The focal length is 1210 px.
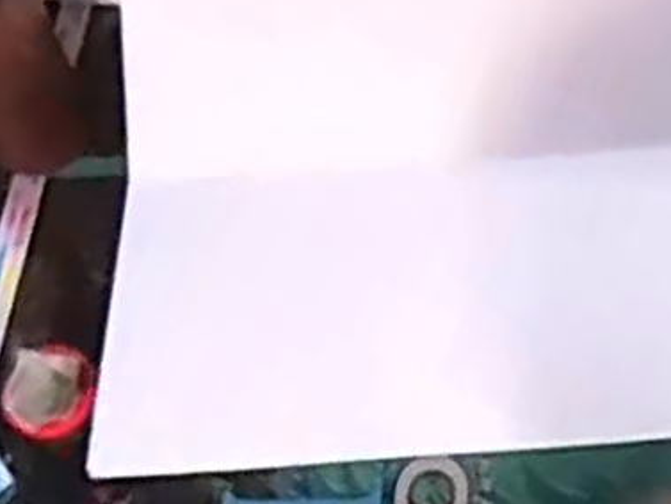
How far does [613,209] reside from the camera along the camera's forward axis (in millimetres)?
436

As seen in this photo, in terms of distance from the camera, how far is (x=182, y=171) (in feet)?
1.491

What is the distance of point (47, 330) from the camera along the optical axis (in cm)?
46.6

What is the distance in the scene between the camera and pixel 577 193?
43.9 cm

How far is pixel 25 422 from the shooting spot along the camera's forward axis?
1.478 ft

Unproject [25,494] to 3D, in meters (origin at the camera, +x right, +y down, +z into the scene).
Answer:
(-0.101, 0.080, 0.443)

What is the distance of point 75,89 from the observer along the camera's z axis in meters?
0.472

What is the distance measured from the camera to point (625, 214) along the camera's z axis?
1.429 ft

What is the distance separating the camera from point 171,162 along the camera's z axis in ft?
1.493

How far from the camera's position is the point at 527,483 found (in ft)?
1.332
